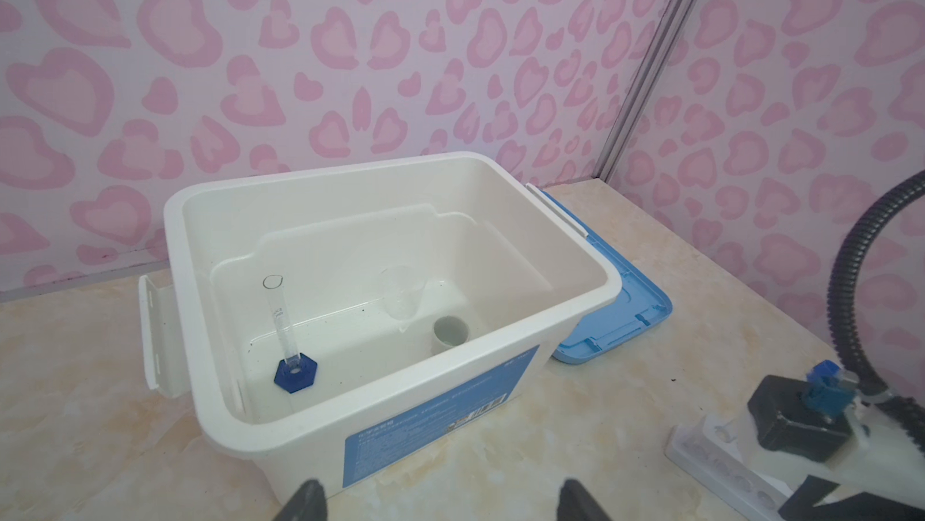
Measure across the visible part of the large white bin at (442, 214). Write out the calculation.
Real size ≈ 33.0 cm
Edges: (145, 353), (614, 296)
Apparent size = √((614 − 145)² + (353 − 296)²) = 472 px
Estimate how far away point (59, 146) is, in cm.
39.0
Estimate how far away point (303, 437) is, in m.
0.195
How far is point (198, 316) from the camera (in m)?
0.228
